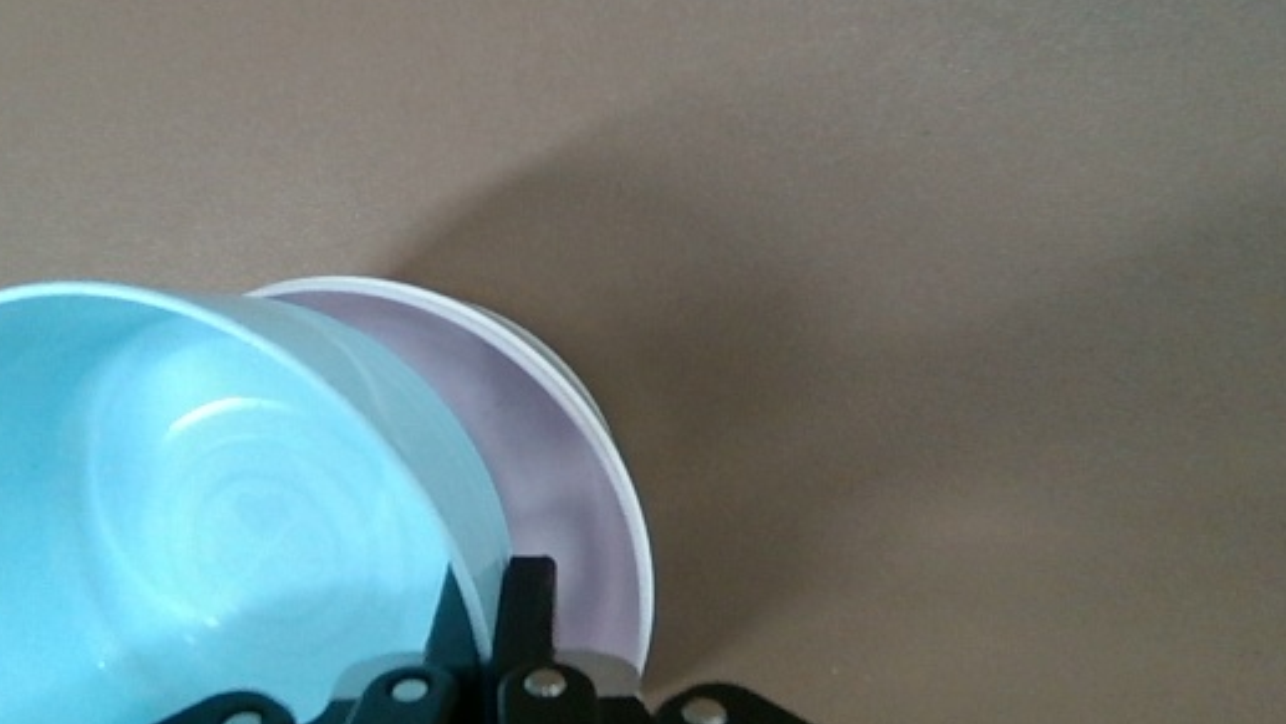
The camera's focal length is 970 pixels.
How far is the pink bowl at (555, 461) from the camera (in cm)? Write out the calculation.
Physical size ≈ 9.7 cm
Opposite edges: (372, 280), (652, 616)
Size in pixels = √((652 − 372)² + (616 − 280)²) = 437 px
Distance = focal length × physical size ÷ size in pixels = 970 × 9.7 ÷ 437 = 21.5 cm
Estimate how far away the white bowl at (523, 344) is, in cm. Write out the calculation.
Physical size ≈ 9.9 cm
Opposite edges: (369, 276), (653, 616)
Size in pixels = √((653 − 369)² + (616 − 276)²) = 443 px
Distance = focal length × physical size ÷ size in pixels = 970 × 9.9 ÷ 443 = 21.7 cm
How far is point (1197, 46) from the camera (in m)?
0.191
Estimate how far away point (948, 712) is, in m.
0.216
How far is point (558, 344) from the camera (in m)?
0.221
